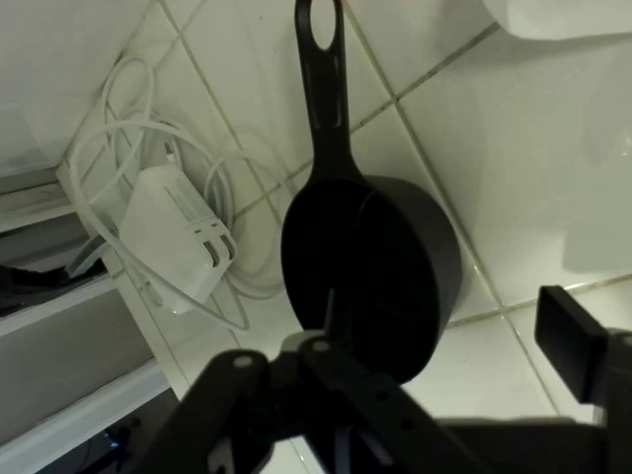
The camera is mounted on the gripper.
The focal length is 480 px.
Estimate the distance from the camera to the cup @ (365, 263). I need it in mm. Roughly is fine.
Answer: About 232 mm
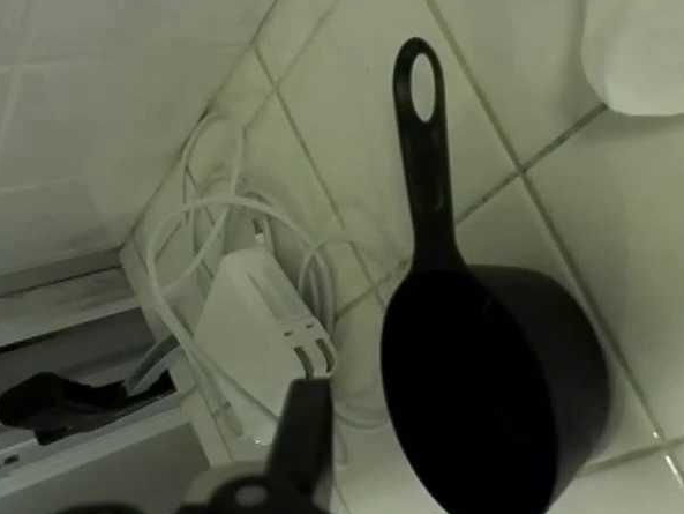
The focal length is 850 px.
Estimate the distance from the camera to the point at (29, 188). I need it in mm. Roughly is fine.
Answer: About 463 mm
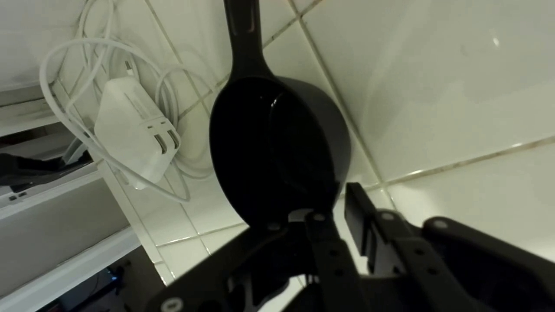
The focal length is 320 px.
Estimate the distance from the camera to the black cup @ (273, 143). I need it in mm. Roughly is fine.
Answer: About 202 mm
